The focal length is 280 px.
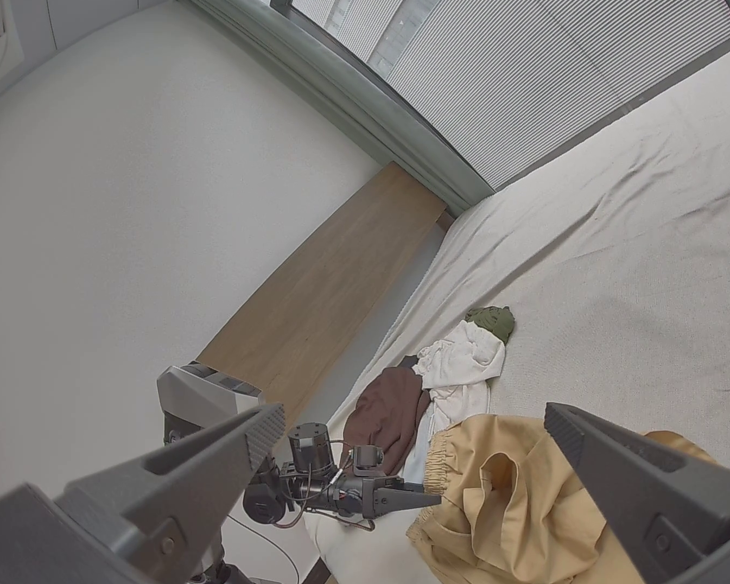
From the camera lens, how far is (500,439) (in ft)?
1.13

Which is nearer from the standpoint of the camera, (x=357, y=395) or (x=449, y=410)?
(x=449, y=410)

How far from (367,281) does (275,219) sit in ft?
1.56

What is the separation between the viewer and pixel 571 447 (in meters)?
0.07

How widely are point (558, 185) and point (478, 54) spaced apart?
69.4 centimetres

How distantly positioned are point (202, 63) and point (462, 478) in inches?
78.80

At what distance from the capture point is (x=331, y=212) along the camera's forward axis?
1.28 m

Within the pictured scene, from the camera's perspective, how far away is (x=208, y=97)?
1155mm

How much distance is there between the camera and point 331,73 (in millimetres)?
1128

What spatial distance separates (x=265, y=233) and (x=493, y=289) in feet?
2.98

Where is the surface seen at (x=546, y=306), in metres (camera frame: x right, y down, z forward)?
(0.342, 0.033, 0.464)

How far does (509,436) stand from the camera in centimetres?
33.5

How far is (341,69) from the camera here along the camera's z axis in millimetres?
1106

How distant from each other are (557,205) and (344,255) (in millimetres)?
818

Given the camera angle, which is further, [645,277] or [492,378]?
[492,378]

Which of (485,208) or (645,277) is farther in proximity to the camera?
(485,208)

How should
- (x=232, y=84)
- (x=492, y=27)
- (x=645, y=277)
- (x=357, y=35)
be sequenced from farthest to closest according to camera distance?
(x=232, y=84) > (x=357, y=35) > (x=492, y=27) > (x=645, y=277)

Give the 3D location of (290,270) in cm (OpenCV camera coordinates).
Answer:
(-28.9, -8.0, 108.7)

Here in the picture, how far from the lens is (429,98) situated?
1.15 metres

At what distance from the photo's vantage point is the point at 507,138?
41.49 inches

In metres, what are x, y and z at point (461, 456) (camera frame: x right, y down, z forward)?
(0.118, 0.219, 0.328)

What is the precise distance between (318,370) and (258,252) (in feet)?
1.70

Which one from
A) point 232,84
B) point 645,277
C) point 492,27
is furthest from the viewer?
point 232,84
